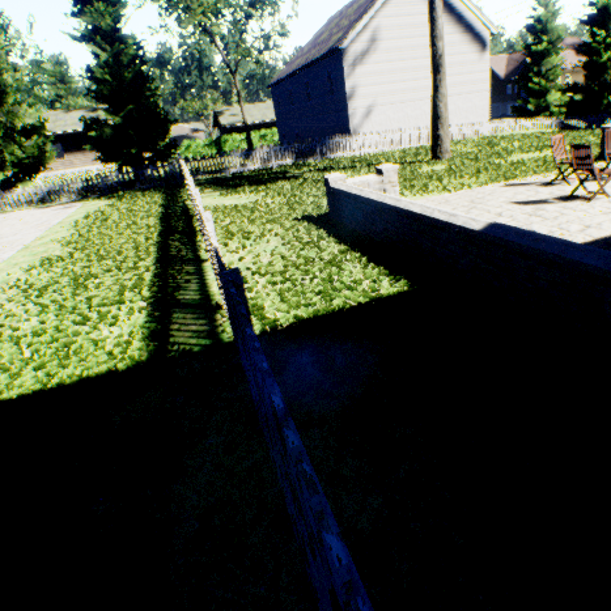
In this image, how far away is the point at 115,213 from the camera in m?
15.6

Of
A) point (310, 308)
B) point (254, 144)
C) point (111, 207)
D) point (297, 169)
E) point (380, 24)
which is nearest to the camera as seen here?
point (310, 308)

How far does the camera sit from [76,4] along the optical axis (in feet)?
68.0

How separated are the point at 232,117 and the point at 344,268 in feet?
169

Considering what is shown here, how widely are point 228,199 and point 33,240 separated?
6.19 metres

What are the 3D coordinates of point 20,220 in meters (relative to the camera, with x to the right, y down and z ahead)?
(-11.63, -3.54, 17.71)

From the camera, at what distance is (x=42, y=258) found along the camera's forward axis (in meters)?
10.6

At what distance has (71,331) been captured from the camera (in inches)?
236

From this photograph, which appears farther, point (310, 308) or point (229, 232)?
point (229, 232)

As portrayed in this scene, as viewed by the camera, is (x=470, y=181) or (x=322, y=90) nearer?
(x=470, y=181)

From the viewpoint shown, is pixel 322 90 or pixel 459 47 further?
pixel 322 90

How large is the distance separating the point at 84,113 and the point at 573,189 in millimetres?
48011

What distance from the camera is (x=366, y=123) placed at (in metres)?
25.2

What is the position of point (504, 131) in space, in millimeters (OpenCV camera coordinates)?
(12861, -11257, 25709)

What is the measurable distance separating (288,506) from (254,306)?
370 cm

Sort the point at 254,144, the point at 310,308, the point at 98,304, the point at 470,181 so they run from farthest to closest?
the point at 254,144 → the point at 470,181 → the point at 98,304 → the point at 310,308

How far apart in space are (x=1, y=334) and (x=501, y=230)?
6.97m

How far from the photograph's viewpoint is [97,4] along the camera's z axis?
2161 centimetres

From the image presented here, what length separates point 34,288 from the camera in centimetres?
822

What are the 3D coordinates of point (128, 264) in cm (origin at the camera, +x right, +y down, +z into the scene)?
(-364, -87, 889)

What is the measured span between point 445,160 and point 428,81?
39.3 ft

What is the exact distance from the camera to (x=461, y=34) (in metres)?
24.8

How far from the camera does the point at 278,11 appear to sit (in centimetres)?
3971
